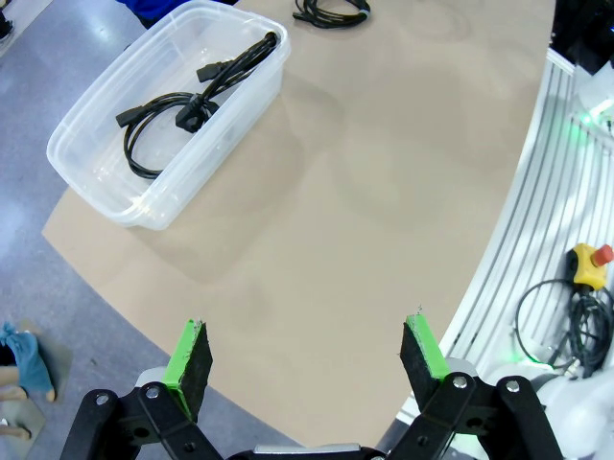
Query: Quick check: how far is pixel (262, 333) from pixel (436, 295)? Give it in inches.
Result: Around 9.1 in.
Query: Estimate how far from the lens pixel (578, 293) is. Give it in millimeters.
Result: Around 556 mm.
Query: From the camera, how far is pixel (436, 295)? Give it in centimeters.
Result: The depth is 43.0 cm.
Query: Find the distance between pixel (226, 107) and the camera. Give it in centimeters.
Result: Maybe 37.3 cm.
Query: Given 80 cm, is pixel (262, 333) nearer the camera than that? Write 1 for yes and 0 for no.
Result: 1
